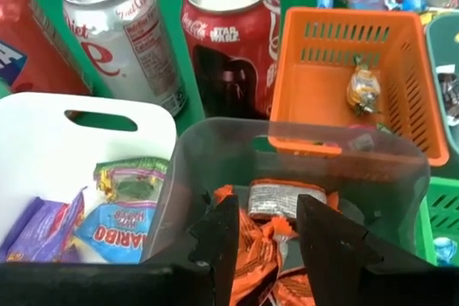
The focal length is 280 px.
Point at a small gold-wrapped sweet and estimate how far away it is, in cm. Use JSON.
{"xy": [363, 88], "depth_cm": 24.4}
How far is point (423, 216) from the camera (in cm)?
15.7
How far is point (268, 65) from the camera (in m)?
0.196
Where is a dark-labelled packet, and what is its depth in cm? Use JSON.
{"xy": [130, 178], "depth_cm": 21.9}
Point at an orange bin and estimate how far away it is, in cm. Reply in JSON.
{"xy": [328, 34], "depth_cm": 26.6}
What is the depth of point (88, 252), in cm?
20.6
